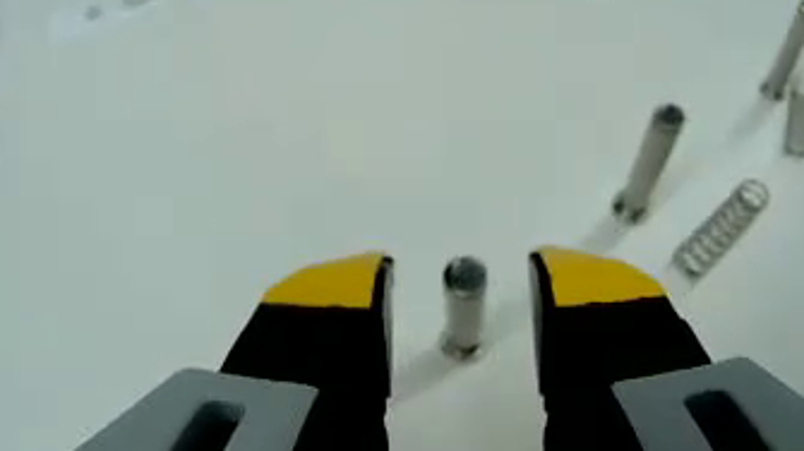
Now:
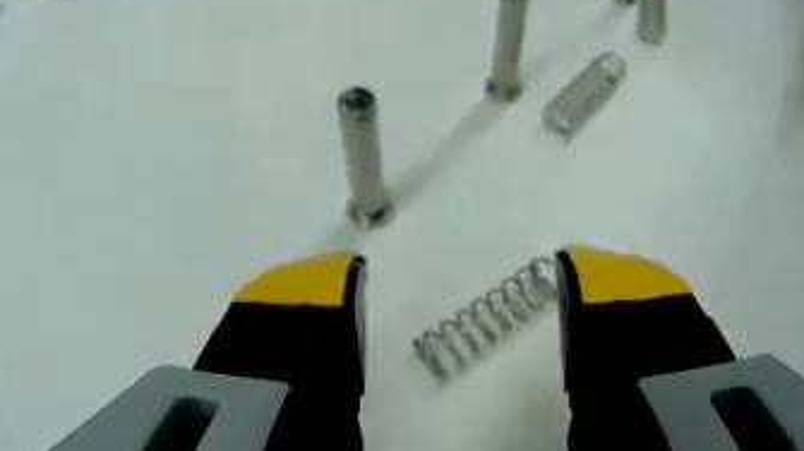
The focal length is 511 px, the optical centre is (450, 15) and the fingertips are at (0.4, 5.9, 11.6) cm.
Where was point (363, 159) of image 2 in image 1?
[464, 319]
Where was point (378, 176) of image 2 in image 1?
[476, 329]
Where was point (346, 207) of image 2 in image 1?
[440, 341]
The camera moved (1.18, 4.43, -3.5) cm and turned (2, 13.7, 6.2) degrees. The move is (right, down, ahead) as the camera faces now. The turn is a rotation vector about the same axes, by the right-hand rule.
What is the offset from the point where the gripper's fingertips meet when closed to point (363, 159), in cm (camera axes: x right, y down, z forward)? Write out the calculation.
In image 1: (464, 319)
Lens distortion: too large to triangulate
Estimated depth ~ 15.3 cm
Right of the camera ~ -2.7 cm
Down from the camera ~ 4.5 cm
From the fingertips = (right, down, depth) - fingertips = (-2.7, 4.5, 15.3) - (0.4, 5.9, 11.6) = (-3.1, -1.4, 3.7) cm
Between the fingers? no
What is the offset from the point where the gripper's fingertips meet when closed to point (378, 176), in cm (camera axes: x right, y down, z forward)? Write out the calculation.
In image 1: (476, 329)
Lens distortion: too large to triangulate
Estimated depth ~ 16.3 cm
Right of the camera ~ -2.4 cm
Down from the camera ~ 5.3 cm
From the fingertips = (right, down, depth) - fingertips = (-2.4, 5.3, 16.3) - (0.4, 5.9, 11.6) = (-2.8, -0.6, 4.7) cm
Between the fingers? no
